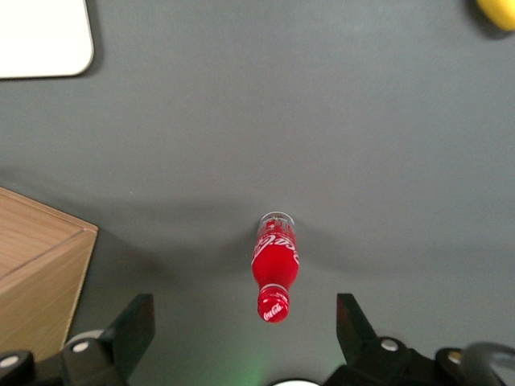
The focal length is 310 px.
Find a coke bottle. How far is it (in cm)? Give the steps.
Pixel: (276, 256)
Edges: (252, 263), (297, 271)
Apparent size = sqrt((297 - 252)^2 + (271 - 263)^2) = 46 px
Real size ≈ 4.8 cm
Distance from the camera = focal length * real size / apparent size = 310 * 4.8 / 46 = 32.3 cm
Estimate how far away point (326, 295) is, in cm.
47.3
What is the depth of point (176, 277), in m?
0.47
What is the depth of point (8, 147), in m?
0.43
